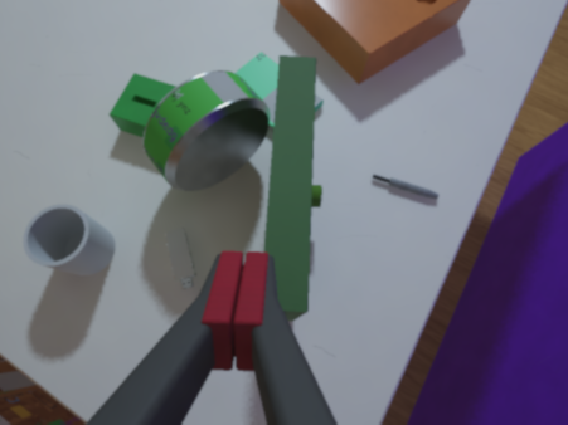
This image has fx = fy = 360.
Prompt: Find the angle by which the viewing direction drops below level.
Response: Around 71°

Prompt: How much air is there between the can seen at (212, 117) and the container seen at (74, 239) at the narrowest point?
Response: Around 5.3 centimeters

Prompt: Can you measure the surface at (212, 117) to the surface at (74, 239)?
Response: Around 14.5 centimeters

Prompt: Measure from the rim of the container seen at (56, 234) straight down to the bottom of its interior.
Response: Around 4.1 centimeters

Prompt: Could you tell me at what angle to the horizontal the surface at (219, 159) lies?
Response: Around 90°

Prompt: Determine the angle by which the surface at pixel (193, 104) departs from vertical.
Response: Around 83°

